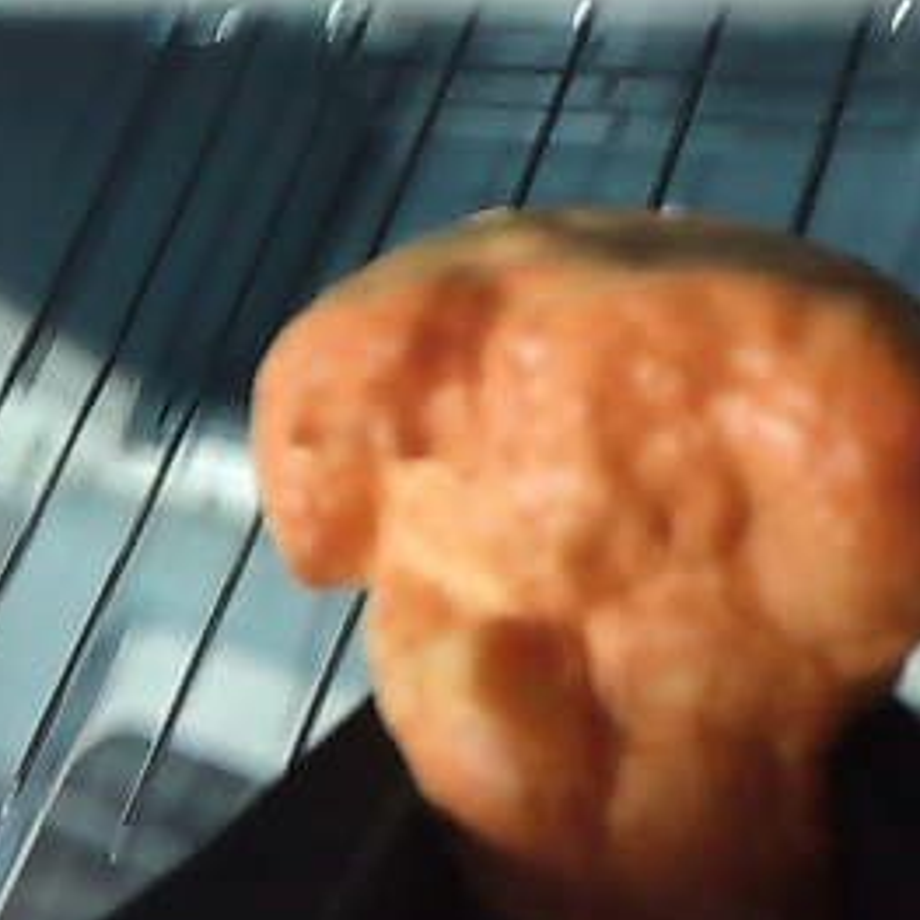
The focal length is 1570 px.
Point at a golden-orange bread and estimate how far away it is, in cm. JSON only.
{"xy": [648, 470], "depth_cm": 8.8}
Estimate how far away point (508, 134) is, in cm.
31.0
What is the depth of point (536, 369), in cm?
9.0
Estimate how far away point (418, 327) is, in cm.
9.3
